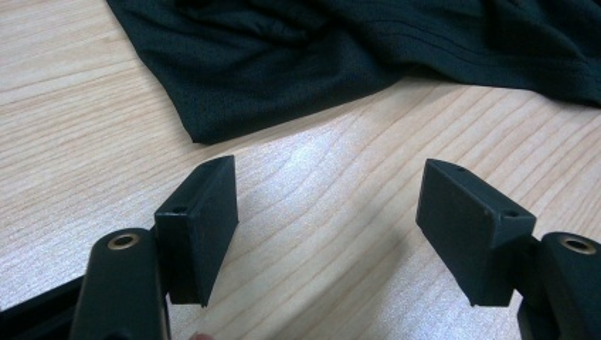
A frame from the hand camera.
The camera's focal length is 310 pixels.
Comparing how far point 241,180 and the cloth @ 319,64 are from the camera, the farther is the cloth @ 319,64.
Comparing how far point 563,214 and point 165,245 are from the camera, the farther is point 563,214.
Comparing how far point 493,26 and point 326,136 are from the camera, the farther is point 493,26.
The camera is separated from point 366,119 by 6 inches.
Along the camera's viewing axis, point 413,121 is 6 inches out.
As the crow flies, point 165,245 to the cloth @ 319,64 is 5 inches.
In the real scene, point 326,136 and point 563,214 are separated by 4 inches, point to point.
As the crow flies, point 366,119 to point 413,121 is 1 inch.
